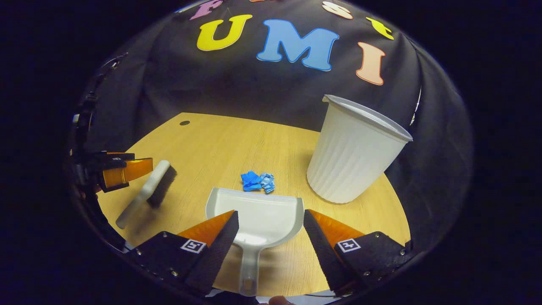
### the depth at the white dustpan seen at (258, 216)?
The distance between the lens and the white dustpan seen at (258, 216) is 24.6 centimetres.

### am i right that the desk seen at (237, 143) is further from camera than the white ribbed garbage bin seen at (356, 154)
Yes.

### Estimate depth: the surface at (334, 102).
The surface at (334, 102) sits 17.5 centimetres from the camera.

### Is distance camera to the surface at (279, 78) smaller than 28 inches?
Yes.

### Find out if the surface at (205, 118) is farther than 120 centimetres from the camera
No.

